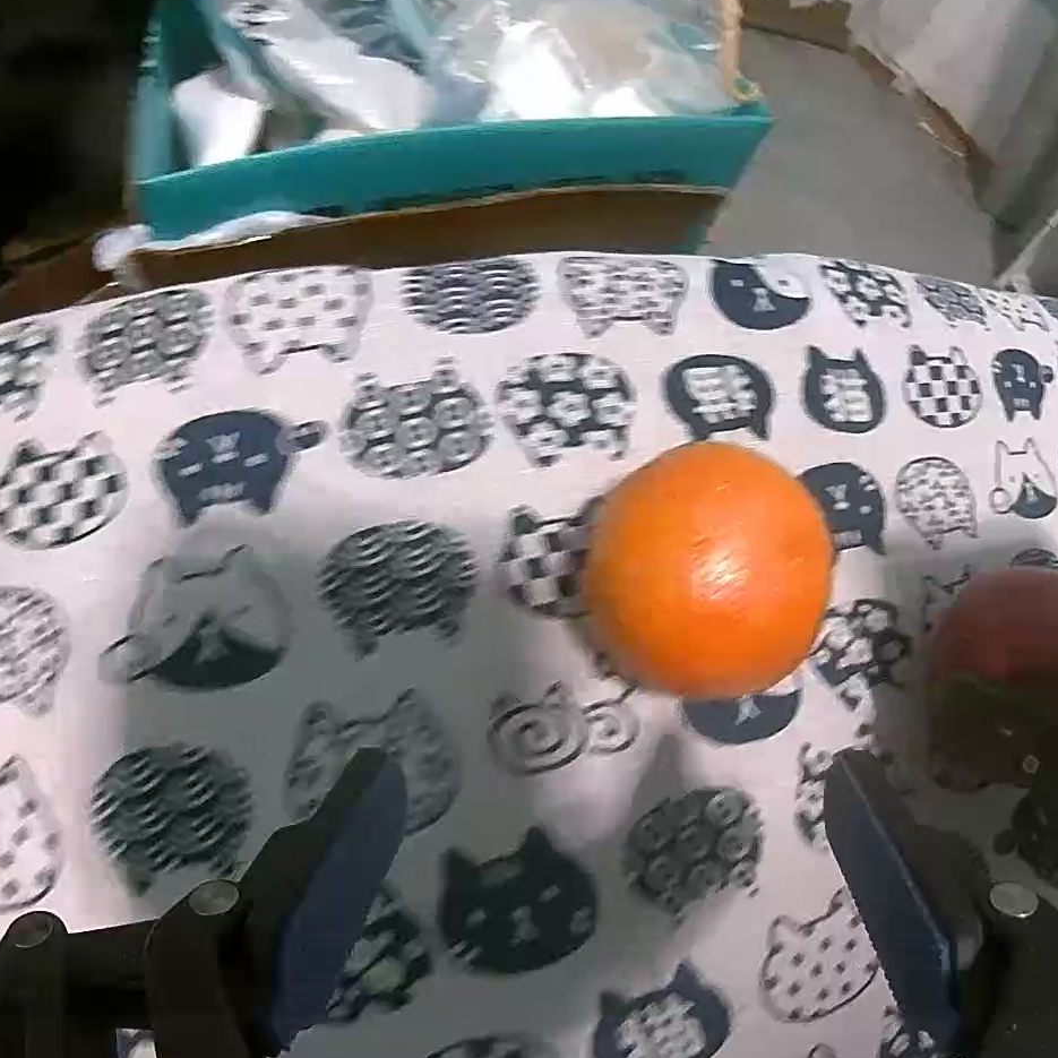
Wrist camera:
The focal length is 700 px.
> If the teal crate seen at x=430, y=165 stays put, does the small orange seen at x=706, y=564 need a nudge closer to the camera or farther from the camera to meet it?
farther
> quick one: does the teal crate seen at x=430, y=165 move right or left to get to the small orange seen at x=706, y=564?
right
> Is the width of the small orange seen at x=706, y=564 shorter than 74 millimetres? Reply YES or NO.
YES
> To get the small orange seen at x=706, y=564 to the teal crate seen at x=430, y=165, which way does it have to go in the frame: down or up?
up
